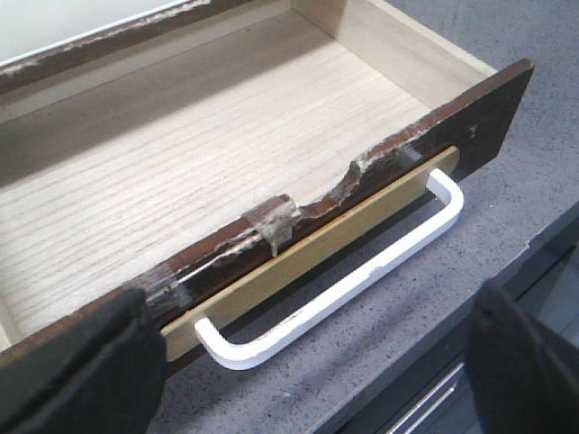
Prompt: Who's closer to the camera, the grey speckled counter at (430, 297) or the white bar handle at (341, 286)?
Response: white bar handle

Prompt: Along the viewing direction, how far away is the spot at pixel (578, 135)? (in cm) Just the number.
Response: 53.7

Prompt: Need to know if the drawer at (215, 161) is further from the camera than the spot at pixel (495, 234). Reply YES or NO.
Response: NO.

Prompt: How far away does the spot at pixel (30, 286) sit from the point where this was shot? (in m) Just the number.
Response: 0.310

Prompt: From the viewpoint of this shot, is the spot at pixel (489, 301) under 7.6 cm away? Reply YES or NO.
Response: NO.

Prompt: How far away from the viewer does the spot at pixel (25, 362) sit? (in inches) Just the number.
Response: 3.2

